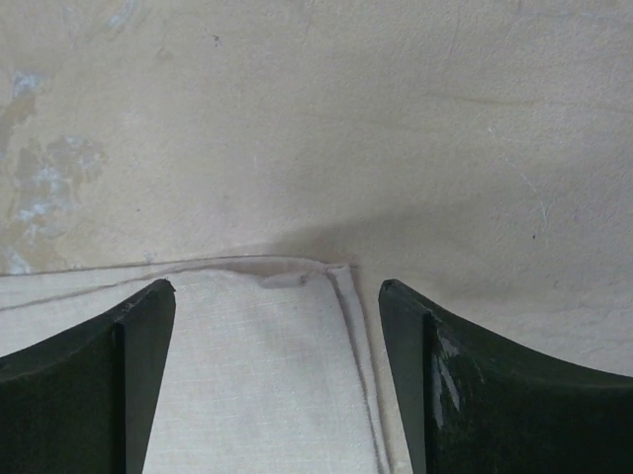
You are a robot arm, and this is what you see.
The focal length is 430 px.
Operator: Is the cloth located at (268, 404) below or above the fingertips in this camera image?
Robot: In the camera image, the cloth located at (268, 404) is below the fingertips.
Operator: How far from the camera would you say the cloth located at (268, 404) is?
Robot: From the viewpoint of this photo, the cloth is 20.5 centimetres away.
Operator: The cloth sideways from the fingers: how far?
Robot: Relative to the jaws, the side-to-side position of the cloth is 0.4 centimetres to the left.
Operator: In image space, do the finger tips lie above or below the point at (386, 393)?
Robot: In the shot, the finger tips are above the point at (386, 393).
